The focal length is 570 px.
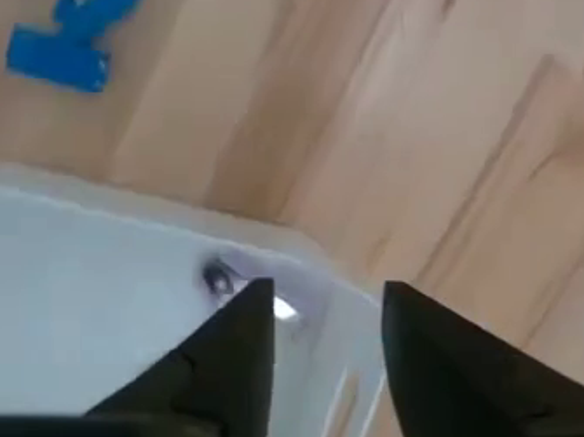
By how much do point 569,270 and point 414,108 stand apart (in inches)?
4.64

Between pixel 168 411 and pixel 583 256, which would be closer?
pixel 168 411

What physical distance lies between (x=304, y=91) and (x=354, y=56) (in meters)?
0.027

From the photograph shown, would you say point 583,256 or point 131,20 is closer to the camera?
point 131,20

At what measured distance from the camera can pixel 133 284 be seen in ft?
0.867

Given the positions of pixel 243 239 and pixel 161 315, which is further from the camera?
pixel 161 315

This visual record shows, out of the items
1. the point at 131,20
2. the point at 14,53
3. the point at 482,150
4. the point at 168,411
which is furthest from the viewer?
the point at 482,150

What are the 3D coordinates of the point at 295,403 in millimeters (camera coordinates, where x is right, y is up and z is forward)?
(1, -92, 284)

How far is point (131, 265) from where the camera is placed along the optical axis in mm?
262

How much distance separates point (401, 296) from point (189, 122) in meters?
0.175

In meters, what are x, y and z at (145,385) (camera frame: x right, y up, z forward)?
(-0.017, -0.019, 0.065)

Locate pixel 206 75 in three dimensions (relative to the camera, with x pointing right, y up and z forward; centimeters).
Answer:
(-3.8, 6.3, 24.6)

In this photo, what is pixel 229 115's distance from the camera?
25.2cm

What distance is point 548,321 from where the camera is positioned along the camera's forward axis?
0.971ft

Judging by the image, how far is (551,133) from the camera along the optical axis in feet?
0.885

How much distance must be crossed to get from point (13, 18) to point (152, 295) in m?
0.135

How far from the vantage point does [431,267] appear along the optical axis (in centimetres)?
28.1

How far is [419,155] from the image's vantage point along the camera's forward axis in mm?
266

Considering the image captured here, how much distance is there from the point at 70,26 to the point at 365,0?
0.406 ft

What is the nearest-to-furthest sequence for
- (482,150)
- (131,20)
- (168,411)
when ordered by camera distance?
(168,411) < (131,20) < (482,150)

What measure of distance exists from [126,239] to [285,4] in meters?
0.126

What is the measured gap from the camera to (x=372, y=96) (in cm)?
25.6

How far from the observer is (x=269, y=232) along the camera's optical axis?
256 mm
